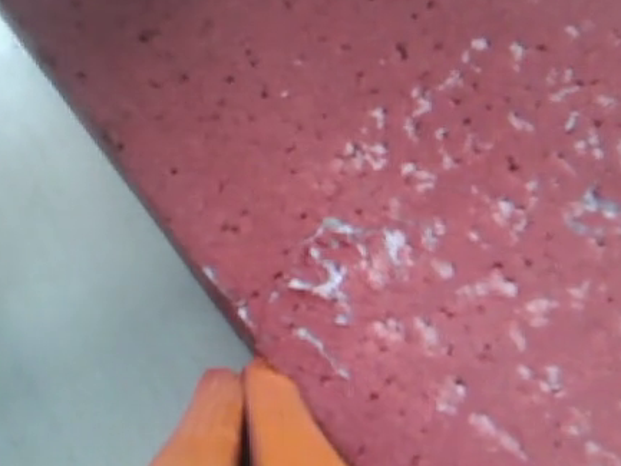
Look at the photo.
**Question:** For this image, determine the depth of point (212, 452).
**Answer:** 0.086 metres

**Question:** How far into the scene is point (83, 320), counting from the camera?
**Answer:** 0.156 metres

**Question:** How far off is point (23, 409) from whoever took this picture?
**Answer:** 0.151 metres

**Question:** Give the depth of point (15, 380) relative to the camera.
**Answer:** 0.152 metres

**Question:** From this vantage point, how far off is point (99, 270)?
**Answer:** 0.159 metres

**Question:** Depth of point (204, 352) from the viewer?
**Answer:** 0.157 metres

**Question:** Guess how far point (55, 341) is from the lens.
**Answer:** 0.155 metres

